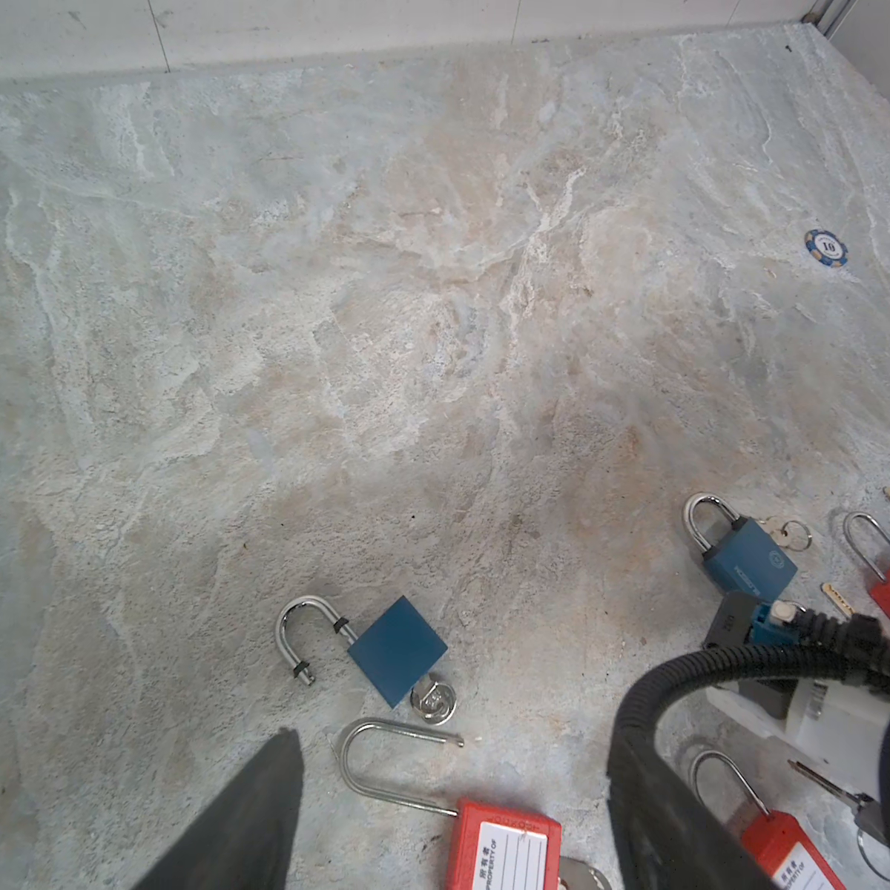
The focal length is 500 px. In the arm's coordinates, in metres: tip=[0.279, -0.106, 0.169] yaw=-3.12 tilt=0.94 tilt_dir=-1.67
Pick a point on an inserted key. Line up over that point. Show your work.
Inserted key: at (434, 703)
Spot straight below the gripper: (392, 750)
Error right in the picture ≈ 0.019 m
Error up in the picture ≈ 0.019 m
Picture right, in the arm's axes = (cos(yaw), sin(yaw)) = (cos(-3.12), sin(-3.12)) = (-1.000, -0.022)
Picture up, in the arm's axes = (-sin(yaw), cos(yaw)) = (0.022, -1.000)
Move = error right * picture right + error up * picture up = 0.019 * (-1.000, -0.022) + 0.019 * (0.022, -1.000) = (-0.019, -0.019) m
Target = tip + move = (0.279, -0.106) + (-0.019, -0.019) = (0.260, -0.125) m
Length of the move = sqrt((-0.019)^2 + (-0.019)^2) = 0.027 m
Lined up to begin with (within 0.02 m)? 0.027 >= 0.02, so no
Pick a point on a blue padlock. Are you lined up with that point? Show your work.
Blue padlock: at (396, 651)
Spot straight below the gripper: (392, 750)
Error right in the picture ≈ -0.001 m
Error up in the picture ≈ 0.040 m
Picture right, in the arm's axes = (cos(yaw), sin(yaw)) = (cos(-3.12), sin(-3.12)) = (-1.000, -0.022)
Picture up, in the arm's axes = (-sin(yaw), cos(yaw)) = (0.022, -1.000)
Move = error right * picture right + error up * picture up = -0.001 * (-1.000, -0.022) + 0.040 * (0.022, -1.000) = (0.002, -0.040) m
Target = tip + move = (0.279, -0.106) + (0.002, -0.040) = (0.281, -0.146) m
Length of the move = sqrt(0.002^2 + (-0.040)^2) = 0.040 m
Lined up (within 0.02 m)? 0.040 >= 0.02, so no
